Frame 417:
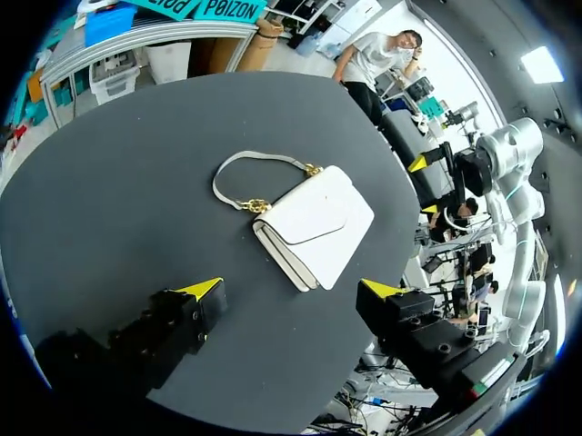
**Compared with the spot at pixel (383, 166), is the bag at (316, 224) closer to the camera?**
Yes

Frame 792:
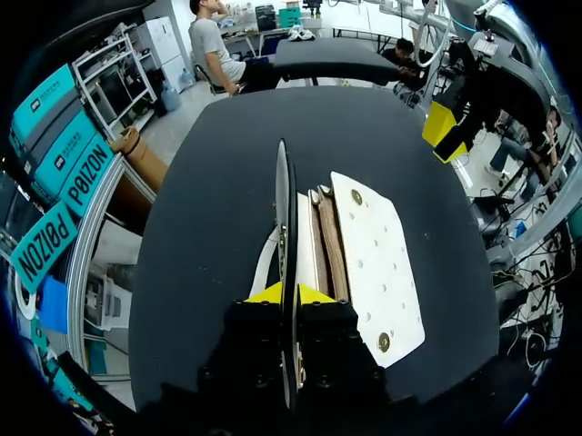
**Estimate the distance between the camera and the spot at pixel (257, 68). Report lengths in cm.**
113.8 cm

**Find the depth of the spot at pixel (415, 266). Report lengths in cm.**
24.8 cm

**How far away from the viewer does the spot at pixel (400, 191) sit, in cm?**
31.7 cm

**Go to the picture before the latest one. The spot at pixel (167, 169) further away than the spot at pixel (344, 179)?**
No

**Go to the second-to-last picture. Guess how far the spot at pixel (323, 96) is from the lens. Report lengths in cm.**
56.1 cm

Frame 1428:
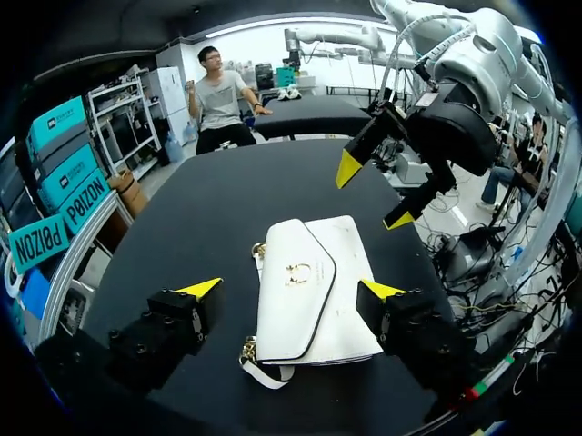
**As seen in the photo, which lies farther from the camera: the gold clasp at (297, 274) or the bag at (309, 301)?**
The gold clasp

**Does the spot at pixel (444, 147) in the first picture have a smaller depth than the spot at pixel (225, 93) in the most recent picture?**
Yes

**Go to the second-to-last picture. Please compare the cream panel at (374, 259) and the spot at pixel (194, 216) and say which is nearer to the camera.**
The cream panel at (374, 259)

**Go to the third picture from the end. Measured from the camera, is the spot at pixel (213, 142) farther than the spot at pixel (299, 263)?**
Yes

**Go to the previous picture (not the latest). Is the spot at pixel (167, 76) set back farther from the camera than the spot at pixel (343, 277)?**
Yes

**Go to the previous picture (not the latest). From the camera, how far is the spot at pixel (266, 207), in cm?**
32.6 cm

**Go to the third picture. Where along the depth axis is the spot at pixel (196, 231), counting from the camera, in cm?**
38.0 cm

